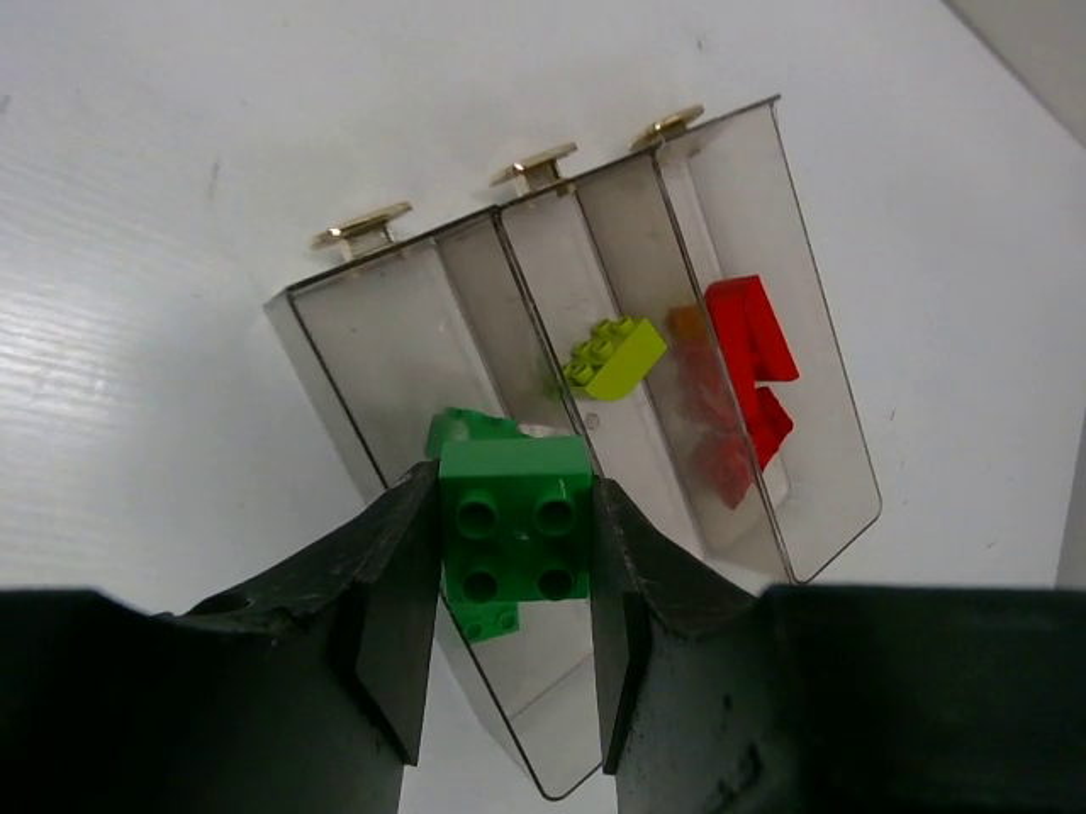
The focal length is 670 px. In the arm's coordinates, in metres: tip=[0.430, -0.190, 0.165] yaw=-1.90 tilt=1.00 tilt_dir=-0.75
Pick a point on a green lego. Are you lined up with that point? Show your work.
Green lego: pixel (515, 496)
Where the gripper would land if lowered straight down: (515, 487)
Offset right in the image ≈ -0.004 m
Offset up in the image ≈ -0.001 m
Image right, in the arm's axes = (cos(yaw), sin(yaw)) = (cos(-1.90), sin(-1.90)) = (-0.323, -0.946)
Image up, in the arm's axes = (-sin(yaw), cos(yaw)) = (0.946, -0.323)
Move = offset right * image right + offset up * image up = -0.004 * (-0.323, -0.946) + (-0.001) * (0.946, -0.323) = (0.000, 0.004) m
Target = tip + move = (0.430, -0.190) + (0.000, 0.004) = (0.430, -0.186) m
Distance to move = sqrt(0.000^2 + 0.004^2) = 0.004 m
Lined up (within 0.02 m)? 0.004 < 0.02, so yes
